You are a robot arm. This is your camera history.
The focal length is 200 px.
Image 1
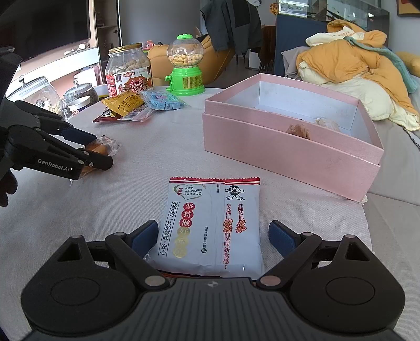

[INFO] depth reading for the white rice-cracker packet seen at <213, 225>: 14.0cm.
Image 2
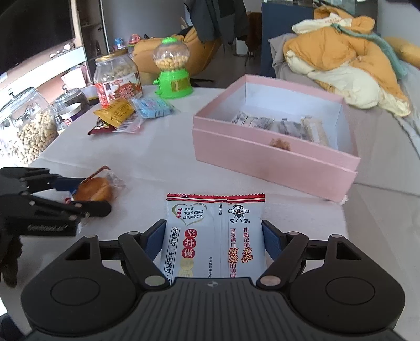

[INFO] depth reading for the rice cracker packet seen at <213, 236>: 12.3cm.
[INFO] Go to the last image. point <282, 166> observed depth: 20.9cm.
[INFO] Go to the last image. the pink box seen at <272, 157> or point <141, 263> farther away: The pink box seen at <272, 157>.
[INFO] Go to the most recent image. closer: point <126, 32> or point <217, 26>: Point <217, 26>.
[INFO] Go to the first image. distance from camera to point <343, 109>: 27.9cm.
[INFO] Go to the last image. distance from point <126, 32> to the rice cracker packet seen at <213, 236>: 357.1cm.
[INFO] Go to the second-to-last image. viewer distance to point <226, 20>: 103.7cm.
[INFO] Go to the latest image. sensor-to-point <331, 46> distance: 62.7cm.
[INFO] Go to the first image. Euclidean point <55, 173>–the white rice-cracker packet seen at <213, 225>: 14.6cm.
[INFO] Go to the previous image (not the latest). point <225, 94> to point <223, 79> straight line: 263.8cm.
